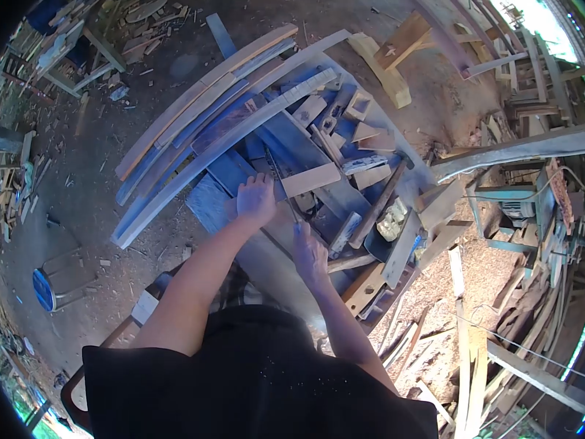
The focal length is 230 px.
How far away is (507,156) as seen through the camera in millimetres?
672

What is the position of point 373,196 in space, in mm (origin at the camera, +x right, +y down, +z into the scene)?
(248, -73, 663)

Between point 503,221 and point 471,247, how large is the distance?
0.470 m

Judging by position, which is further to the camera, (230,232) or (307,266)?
(307,266)

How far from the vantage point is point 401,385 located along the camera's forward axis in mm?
1352

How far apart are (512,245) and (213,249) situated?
7.363ft

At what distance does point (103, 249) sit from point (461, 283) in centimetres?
268.3

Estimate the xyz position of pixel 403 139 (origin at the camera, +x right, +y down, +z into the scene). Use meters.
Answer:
(0.381, -0.277, 0.676)

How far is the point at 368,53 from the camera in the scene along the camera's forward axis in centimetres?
114.8

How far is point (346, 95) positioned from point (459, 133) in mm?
1505

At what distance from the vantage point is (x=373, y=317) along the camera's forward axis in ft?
2.018

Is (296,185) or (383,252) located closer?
(296,185)

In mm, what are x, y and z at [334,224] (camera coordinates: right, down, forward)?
(124, 16, 668)

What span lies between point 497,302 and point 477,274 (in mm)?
694

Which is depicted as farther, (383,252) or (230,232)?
(383,252)

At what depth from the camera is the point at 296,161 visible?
61.2 cm

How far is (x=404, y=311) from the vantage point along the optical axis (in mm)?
1409

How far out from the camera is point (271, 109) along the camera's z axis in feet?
1.847

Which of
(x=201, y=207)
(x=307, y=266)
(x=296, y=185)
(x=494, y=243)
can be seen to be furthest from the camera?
(x=494, y=243)

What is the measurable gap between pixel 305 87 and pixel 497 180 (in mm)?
1975

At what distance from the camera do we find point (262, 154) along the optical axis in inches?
24.10

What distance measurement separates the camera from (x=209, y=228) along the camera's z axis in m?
0.594

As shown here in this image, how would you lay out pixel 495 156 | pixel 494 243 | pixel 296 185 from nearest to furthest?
1. pixel 296 185
2. pixel 495 156
3. pixel 494 243
